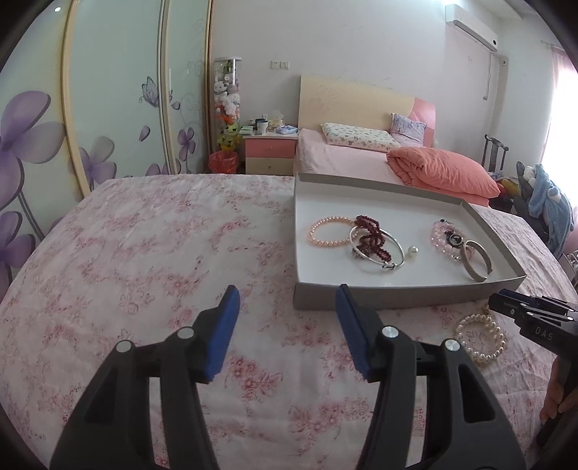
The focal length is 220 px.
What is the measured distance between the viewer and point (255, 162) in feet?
6.152

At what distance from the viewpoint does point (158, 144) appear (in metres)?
1.139

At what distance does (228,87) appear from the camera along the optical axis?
1.569 meters

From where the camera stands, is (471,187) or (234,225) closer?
(234,225)

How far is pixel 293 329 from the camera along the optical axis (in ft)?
0.539

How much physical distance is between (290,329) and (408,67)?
257.5 cm

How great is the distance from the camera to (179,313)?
16.3cm

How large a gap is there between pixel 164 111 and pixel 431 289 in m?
1.549

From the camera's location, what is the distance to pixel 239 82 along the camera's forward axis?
170.7 centimetres

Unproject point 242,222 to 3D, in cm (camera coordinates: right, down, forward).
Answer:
(-5.6, -1.7, 27.1)

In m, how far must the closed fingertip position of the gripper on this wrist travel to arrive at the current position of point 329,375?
0.071

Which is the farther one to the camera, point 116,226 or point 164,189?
point 164,189

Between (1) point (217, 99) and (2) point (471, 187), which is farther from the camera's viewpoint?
(1) point (217, 99)

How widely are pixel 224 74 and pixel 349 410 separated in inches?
84.56

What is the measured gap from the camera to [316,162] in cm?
131.2

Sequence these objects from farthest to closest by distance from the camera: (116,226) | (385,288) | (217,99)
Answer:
(217,99)
(116,226)
(385,288)

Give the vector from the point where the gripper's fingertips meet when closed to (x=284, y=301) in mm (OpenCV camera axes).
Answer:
(-3, 22, 55)

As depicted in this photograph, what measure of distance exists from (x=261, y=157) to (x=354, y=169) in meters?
0.897

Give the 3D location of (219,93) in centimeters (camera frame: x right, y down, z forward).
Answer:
(-60.5, -125.0, 159.7)

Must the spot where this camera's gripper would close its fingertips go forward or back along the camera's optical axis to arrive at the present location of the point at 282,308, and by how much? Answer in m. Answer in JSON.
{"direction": "forward", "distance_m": 0.049}

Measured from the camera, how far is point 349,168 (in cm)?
127.2

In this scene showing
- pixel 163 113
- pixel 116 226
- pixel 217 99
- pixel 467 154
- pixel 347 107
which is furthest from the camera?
pixel 467 154

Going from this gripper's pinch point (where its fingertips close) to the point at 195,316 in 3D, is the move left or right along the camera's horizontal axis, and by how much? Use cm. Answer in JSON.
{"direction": "left", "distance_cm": 7.6}

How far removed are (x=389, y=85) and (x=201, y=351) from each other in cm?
248.5

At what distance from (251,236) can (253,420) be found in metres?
0.189

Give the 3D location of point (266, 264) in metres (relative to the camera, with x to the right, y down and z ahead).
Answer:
(-0.022, 0.028, 0.218)

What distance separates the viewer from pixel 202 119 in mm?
1740
